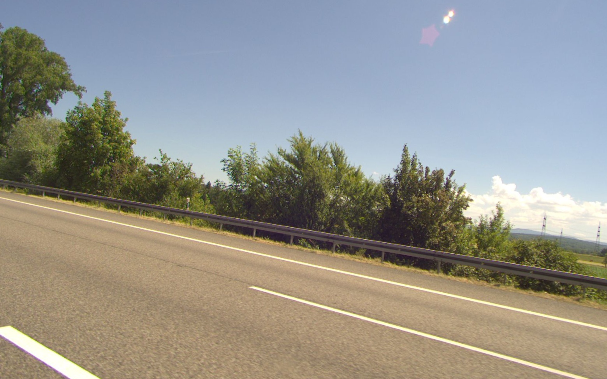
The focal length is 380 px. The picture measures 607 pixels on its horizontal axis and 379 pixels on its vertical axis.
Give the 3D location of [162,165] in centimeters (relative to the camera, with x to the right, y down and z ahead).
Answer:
(-898, -148, 2517)

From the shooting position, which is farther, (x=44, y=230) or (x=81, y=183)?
(x=81, y=183)

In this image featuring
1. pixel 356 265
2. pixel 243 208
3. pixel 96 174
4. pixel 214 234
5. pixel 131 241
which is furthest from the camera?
pixel 96 174

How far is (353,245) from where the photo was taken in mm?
13877

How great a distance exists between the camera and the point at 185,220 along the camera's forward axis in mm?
22970

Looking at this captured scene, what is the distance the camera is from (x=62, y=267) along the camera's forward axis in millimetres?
6827

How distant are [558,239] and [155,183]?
22.7 m

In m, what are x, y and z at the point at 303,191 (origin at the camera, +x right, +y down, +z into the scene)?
(0.02, 0.10, 18.18)

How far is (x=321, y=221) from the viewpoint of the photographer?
1789 cm

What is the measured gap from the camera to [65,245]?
9156mm

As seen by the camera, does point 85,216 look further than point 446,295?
Yes

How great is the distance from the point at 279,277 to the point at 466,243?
987 centimetres

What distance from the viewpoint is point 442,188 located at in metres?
15.4

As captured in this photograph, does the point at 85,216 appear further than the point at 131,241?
Yes

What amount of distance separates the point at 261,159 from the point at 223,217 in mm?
5184

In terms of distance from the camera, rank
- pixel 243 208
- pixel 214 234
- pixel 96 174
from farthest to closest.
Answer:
pixel 96 174 > pixel 243 208 > pixel 214 234

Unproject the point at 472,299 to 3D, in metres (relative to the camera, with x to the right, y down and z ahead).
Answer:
(3.84, 2.41, 8.44)

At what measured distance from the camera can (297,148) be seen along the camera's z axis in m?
20.3

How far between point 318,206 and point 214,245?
6.42m

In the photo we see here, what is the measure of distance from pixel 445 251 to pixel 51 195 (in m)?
29.3

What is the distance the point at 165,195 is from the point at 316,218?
1143 centimetres

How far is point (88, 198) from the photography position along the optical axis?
23.4 m

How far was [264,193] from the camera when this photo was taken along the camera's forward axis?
65.1ft
